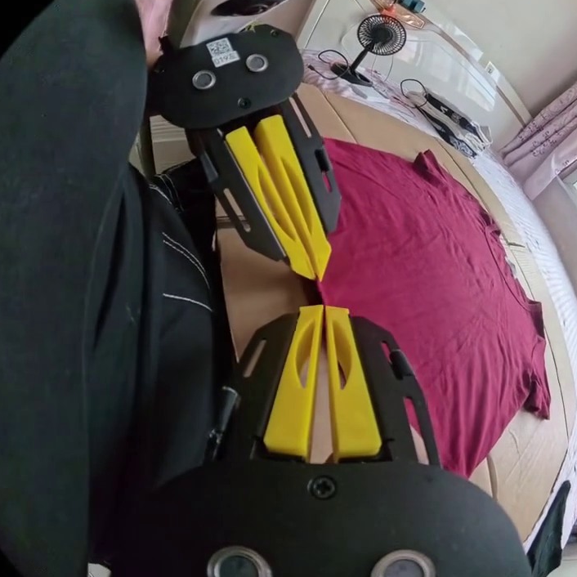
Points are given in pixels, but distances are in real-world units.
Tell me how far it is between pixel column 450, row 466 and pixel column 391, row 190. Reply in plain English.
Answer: The distance from pixel column 450, row 466 to pixel column 391, row 190 is 0.483m.
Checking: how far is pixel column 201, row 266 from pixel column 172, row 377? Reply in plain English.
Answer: The distance of pixel column 201, row 266 from pixel column 172, row 377 is about 0.128m.
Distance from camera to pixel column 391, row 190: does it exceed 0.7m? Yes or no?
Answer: no
